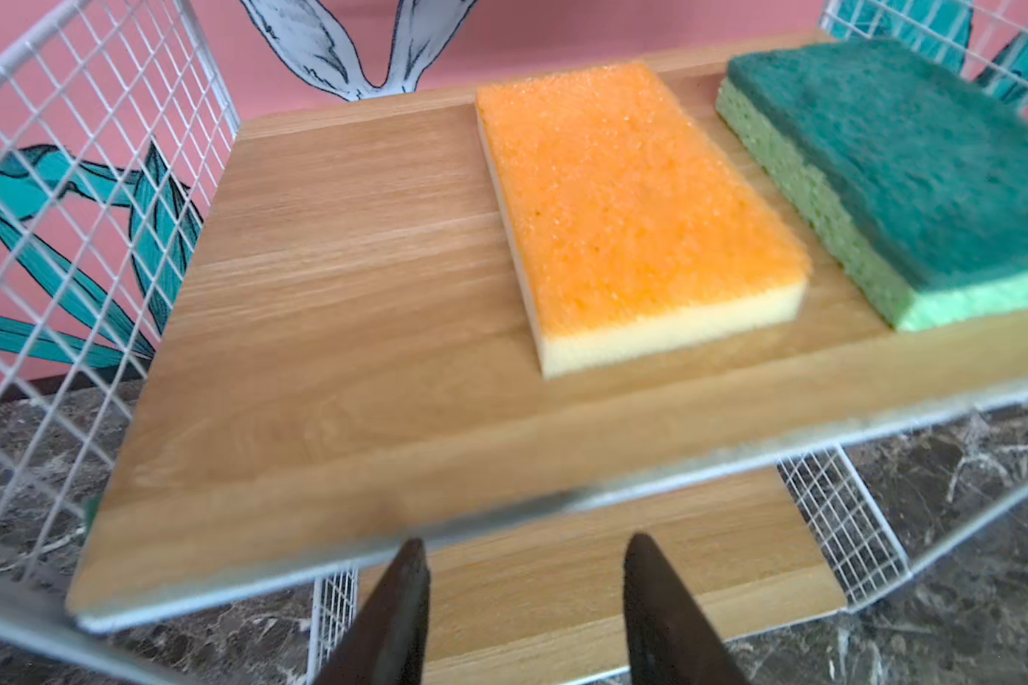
The shelved orange sponge at (657, 257) is approximately 70 mm in width.
In this image, the depth of the dark green scouring-faced sponge at (962, 214) is roughly 129 mm.
